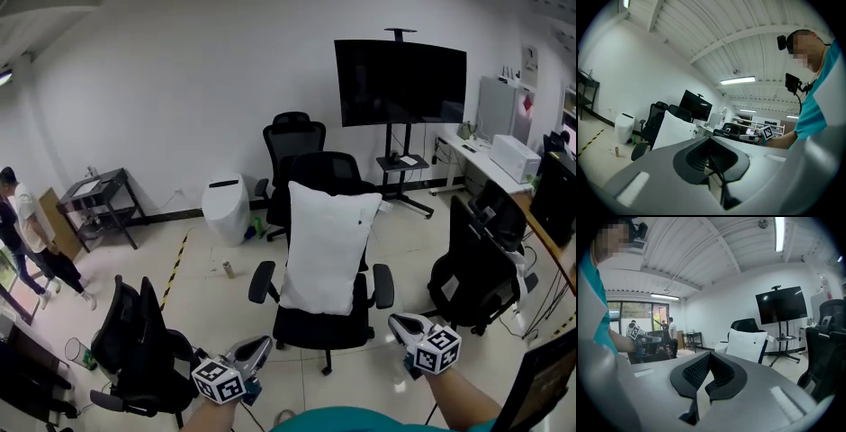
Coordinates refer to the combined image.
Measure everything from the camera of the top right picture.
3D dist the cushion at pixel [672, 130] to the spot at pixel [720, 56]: 2.13 metres
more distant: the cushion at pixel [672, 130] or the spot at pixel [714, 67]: the spot at pixel [714, 67]
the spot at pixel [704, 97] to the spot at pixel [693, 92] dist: 0.60 metres
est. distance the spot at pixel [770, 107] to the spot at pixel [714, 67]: 4.20 metres
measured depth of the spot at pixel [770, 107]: 3.27 metres
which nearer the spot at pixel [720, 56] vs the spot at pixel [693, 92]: the spot at pixel [720, 56]
